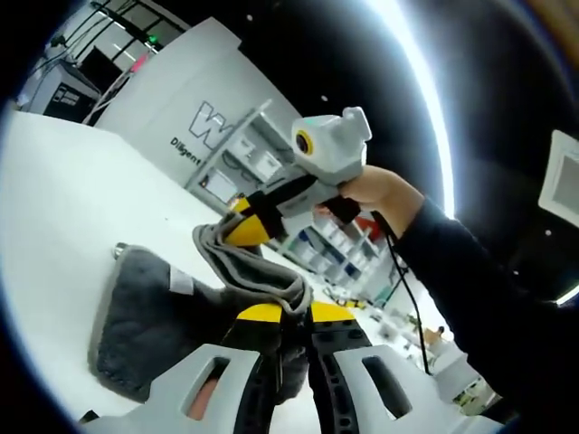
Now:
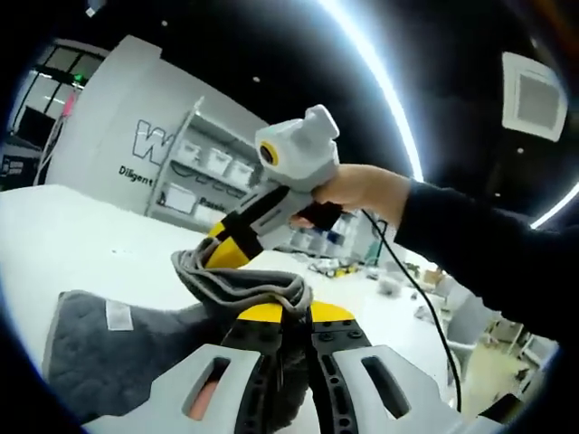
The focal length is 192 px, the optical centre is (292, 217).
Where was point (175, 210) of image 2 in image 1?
[214, 196]
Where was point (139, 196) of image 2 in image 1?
[184, 171]
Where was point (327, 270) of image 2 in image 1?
[339, 299]
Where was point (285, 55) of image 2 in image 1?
[357, 84]
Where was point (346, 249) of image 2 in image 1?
[359, 285]
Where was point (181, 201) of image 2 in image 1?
[222, 189]
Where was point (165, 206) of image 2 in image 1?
[205, 189]
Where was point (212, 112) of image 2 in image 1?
[275, 117]
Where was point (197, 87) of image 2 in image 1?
[267, 88]
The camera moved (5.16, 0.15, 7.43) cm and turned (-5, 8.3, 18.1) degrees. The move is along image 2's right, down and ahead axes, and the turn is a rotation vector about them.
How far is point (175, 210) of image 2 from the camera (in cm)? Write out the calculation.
Match in image 1: (214, 196)
Lens distortion: too large to triangulate
Depth ≈ 210.0 cm
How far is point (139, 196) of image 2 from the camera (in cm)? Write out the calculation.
Match in image 1: (184, 171)
Lens distortion: too large to triangulate
Depth ≈ 201.1 cm
